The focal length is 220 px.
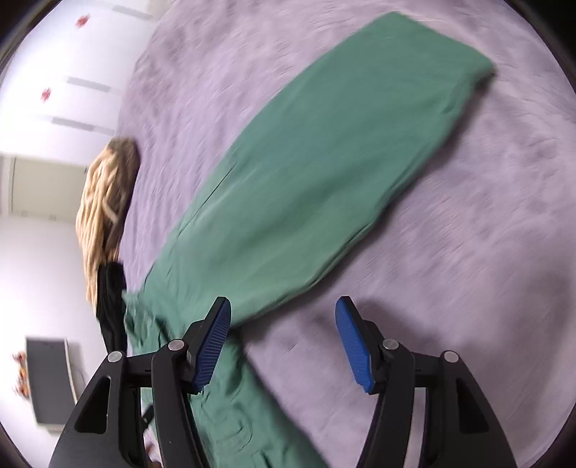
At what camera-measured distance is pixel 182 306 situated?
0.269 m

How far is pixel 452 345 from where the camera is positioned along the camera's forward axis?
93 millimetres

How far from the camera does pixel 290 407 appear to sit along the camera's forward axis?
0.504ft

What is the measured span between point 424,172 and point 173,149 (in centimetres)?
45.4

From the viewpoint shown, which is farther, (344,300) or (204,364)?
(344,300)

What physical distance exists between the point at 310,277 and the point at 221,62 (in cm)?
45.8

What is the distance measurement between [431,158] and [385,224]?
0.184ft

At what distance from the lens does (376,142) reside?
0.132 meters

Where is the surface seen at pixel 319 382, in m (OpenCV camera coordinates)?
(0.028, 0.104, 0.142)

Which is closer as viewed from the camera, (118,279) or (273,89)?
(273,89)

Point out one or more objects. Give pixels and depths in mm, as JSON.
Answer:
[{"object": "shirt", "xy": [324, 172], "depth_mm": 154}]

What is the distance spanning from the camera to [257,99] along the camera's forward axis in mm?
227

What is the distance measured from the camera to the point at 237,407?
0.180 metres

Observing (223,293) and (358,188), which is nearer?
(358,188)

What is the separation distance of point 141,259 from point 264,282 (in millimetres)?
400

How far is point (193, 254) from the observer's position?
9.99 inches

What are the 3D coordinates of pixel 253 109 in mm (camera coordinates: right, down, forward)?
(-35, -160, 226)

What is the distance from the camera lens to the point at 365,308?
0.434 ft
